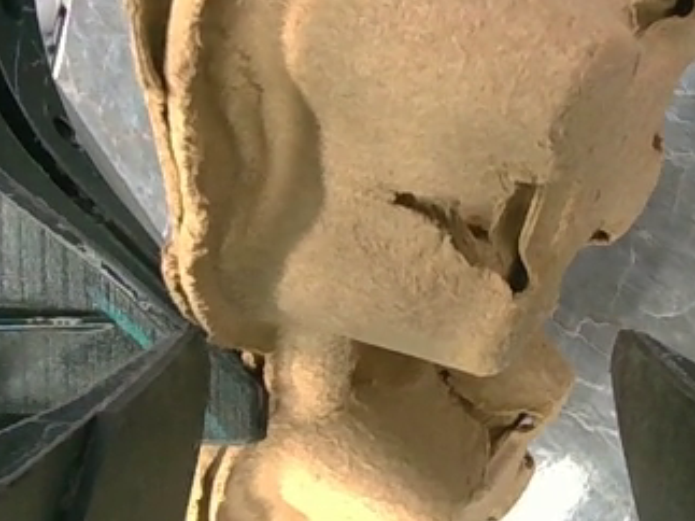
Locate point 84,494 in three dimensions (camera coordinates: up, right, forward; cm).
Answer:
(-2.6, -2.9, 9.9)

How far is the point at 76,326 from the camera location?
0.170 meters

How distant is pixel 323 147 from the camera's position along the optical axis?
0.116 meters

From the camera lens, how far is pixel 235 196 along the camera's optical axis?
0.121m

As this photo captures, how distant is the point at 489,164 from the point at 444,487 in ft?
0.281

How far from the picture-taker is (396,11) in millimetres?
100

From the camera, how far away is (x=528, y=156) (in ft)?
0.343

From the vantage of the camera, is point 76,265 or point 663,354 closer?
point 663,354

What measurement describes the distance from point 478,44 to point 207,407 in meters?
0.087

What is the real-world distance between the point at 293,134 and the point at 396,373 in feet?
0.235

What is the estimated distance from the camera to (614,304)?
0.844 feet

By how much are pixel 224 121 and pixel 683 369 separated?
0.241 ft

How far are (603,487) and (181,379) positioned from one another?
18.1 centimetres

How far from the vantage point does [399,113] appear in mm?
107

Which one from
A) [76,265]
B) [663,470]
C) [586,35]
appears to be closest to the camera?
[586,35]

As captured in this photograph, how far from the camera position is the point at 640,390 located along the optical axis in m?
0.129

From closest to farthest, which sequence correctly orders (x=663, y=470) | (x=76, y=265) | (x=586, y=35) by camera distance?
(x=586, y=35) → (x=663, y=470) → (x=76, y=265)

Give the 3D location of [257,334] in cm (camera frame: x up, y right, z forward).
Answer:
(-1.3, -1.5, 14.7)

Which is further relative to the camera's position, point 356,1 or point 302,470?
point 302,470

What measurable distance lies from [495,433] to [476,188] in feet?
0.283

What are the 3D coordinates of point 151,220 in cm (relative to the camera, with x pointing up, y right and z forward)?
(2.2, -10.4, 46.3)

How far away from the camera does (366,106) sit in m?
0.108

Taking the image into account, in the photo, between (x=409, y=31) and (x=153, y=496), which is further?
(x=153, y=496)
